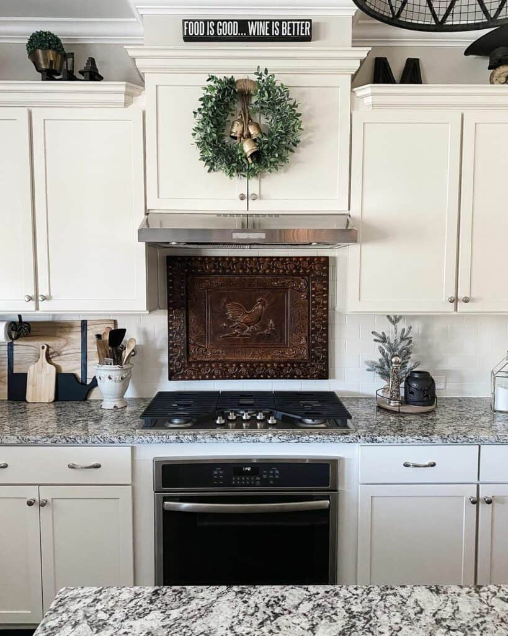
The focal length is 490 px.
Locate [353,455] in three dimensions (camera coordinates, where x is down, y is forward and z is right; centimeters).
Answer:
(59, 208, 42)

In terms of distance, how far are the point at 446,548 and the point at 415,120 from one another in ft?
6.23

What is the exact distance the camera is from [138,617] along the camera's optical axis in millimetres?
884

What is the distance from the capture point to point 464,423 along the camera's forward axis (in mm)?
2219

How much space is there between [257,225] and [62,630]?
1604 millimetres

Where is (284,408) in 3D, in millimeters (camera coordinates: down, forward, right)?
(433, 2311, 145)

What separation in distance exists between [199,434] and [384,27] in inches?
86.6

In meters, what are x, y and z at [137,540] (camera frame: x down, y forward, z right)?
(0.95, 2.07, -0.50)

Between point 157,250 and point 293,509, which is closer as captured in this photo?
point 293,509

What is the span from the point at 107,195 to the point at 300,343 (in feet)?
4.05

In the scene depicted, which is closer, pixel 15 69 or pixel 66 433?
pixel 66 433

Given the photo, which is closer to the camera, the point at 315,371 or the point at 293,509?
the point at 293,509

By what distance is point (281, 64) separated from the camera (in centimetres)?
216

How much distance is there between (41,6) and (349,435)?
2455 mm

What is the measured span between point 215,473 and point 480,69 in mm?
2442

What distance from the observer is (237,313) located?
2633mm

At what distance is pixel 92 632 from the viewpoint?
0.85m

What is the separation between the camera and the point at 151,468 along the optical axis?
2.06 metres

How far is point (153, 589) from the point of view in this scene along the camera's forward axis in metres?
0.98

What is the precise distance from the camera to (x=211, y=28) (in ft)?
7.19

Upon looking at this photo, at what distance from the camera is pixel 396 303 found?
2301 mm
